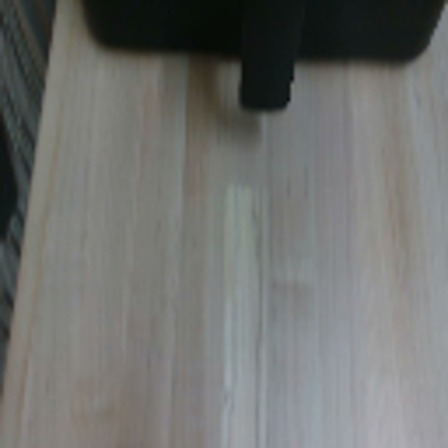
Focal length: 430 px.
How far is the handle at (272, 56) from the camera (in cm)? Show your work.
True span ~ 3.3 cm
Endpoints: (243, 56), (295, 56)
Apparent span = 295 - 243 = 52 px
Depth = focal length * true span / apparent span = 430 * 3.3 / 52 = 27.3 cm
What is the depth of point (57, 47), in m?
0.371
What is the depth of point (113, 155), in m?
0.345
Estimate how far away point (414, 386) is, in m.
0.296
